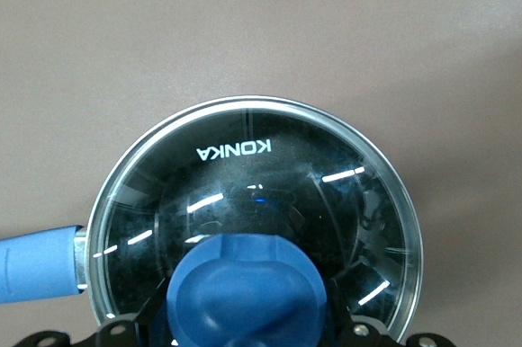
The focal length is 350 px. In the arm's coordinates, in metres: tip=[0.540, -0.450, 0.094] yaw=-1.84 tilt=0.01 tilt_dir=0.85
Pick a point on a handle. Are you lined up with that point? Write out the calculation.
Handle: pixel (28, 266)
Spot straight below the gripper: (250, 293)
Gap right in the image: about -0.137 m
Gap up in the image: about -0.003 m
Image right, in the arm's axes = (cos(yaw), sin(yaw)) = (cos(-1.84), sin(-1.84)) = (-0.266, -0.964)
Image up, in the arm's axes = (-sin(yaw), cos(yaw)) = (0.964, -0.266)
Move = gap right * image right + gap up * image up = -0.137 * (-0.266, -0.964) + (-0.003) * (0.964, -0.266) = (0.034, 0.133) m
Goal = tip + move = (0.540, -0.450) + (0.034, 0.133) = (0.574, -0.317) m
Length of the move = sqrt(0.034^2 + 0.133^2) = 0.137 m
Lined up (within 0.02 m)? 0.137 >= 0.02, so no
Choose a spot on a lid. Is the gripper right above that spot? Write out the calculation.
Lid: pixel (238, 164)
Spot straight below the gripper: (250, 293)
Gap right in the image: about -0.005 m
Gap up in the image: about 0.060 m
Image right, in the arm's axes = (cos(yaw), sin(yaw)) = (cos(-1.84), sin(-1.84)) = (-0.266, -0.964)
Image up, in the arm's axes = (-sin(yaw), cos(yaw)) = (0.964, -0.266)
Move = gap right * image right + gap up * image up = -0.005 * (-0.266, -0.964) + 0.060 * (0.964, -0.266) = (0.059, -0.011) m
Goal = tip + move = (0.540, -0.450) + (0.059, -0.011) = (0.599, -0.461) m
Length of the move = sqrt(0.059^2 + (-0.011)^2) = 0.060 m
Lined up (within 0.02 m)? 0.060 >= 0.02, so no
